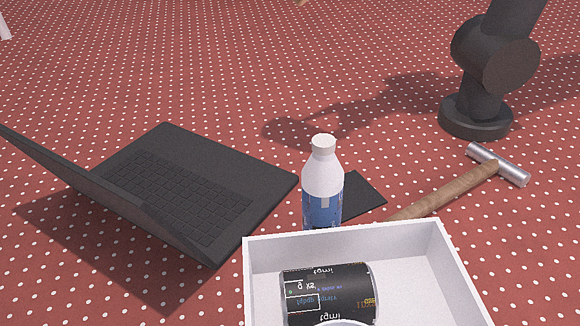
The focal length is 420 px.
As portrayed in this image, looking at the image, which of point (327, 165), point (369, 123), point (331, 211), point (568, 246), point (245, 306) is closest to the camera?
point (245, 306)

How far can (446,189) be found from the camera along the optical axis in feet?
2.201

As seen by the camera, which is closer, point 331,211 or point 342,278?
point 342,278

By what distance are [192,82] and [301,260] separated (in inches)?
23.43

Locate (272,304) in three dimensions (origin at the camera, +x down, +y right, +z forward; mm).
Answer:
(183, -22, 549)

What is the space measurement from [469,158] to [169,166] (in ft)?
1.769

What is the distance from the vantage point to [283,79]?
39.63 inches

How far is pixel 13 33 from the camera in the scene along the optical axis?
4.170ft

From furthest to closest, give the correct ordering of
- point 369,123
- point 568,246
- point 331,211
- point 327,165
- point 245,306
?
point 369,123 > point 568,246 > point 331,211 > point 327,165 > point 245,306

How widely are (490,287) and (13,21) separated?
1.518 metres

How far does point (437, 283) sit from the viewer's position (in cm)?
56.6

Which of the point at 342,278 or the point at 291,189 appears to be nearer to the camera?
the point at 342,278

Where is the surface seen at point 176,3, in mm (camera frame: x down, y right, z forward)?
(-537, -383, 1427)

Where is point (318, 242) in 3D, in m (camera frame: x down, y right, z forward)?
(0.105, 0.037, 0.557)

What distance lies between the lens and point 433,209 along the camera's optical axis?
25.77 inches

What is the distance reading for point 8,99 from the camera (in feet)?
3.189

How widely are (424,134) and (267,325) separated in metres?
0.490

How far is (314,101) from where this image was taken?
3.044ft

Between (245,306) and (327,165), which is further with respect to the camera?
(327,165)

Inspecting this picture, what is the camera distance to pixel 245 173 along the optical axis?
73.4 cm

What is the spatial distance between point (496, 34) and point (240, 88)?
535mm

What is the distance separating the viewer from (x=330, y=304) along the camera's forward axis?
18.74 inches

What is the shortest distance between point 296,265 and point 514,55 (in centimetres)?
49.5
